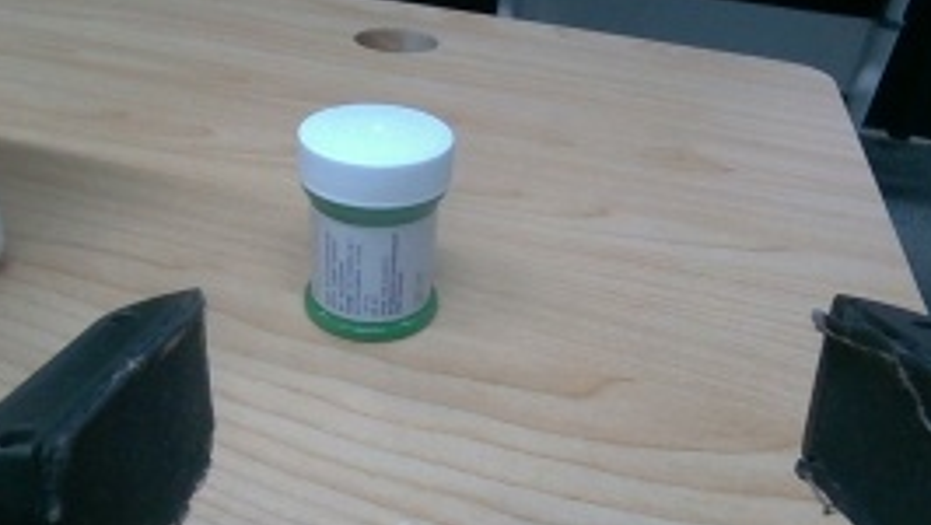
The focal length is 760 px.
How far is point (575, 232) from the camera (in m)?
0.277
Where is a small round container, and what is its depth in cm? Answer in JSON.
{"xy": [376, 148], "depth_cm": 19.4}
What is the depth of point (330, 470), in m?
0.175
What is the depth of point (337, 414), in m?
0.191
